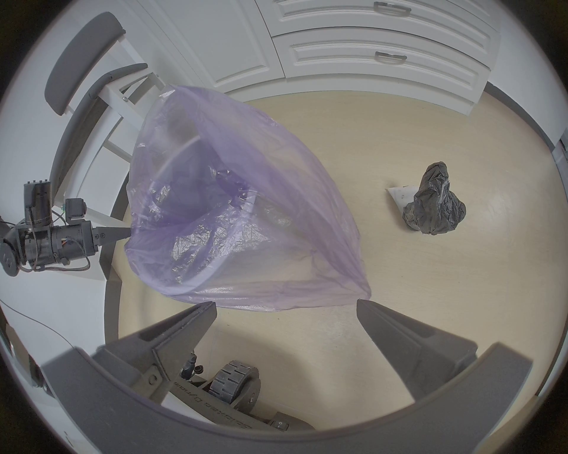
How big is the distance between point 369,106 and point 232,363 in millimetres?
853

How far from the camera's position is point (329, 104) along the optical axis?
0.47 metres

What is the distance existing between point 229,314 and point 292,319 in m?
0.16

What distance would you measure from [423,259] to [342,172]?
11.30 inches

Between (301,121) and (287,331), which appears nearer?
(287,331)

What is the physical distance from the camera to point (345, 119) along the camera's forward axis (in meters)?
0.43

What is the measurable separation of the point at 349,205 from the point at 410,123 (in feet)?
1.28

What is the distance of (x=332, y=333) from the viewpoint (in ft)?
0.91

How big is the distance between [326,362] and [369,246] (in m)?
0.27

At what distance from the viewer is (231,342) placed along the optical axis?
0.33 metres

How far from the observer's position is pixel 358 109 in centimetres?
42.5

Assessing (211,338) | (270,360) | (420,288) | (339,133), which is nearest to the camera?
(420,288)

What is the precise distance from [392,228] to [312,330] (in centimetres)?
28.4

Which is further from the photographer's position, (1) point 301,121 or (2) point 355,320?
(1) point 301,121

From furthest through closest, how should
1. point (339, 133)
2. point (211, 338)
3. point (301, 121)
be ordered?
point (301, 121) > point (339, 133) > point (211, 338)

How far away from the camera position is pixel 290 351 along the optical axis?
0.937 feet

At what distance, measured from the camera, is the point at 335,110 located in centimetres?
45.0

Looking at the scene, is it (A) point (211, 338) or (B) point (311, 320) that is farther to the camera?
(A) point (211, 338)

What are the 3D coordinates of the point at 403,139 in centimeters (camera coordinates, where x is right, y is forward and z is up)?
(35.8, 34.8, 26.6)

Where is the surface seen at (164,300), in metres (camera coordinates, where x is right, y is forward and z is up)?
(-0.422, 0.424, -0.258)

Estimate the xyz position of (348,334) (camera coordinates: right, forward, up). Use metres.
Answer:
(0.135, 0.265, -0.221)

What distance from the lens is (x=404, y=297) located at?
253mm

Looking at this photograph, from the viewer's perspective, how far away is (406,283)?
10.24 inches
